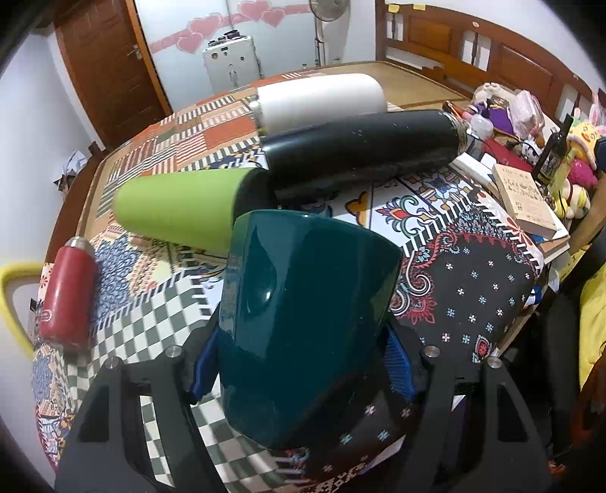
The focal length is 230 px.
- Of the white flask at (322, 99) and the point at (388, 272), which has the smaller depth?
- The point at (388, 272)
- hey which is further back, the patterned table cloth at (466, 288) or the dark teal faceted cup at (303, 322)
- The patterned table cloth
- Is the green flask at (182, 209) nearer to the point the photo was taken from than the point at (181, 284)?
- Yes
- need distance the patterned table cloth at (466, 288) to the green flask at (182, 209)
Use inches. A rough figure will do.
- 8 inches
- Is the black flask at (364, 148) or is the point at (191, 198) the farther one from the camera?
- The black flask at (364, 148)
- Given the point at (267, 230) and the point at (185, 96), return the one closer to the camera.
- The point at (267, 230)
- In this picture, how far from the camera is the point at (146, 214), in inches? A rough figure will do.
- 6 inches
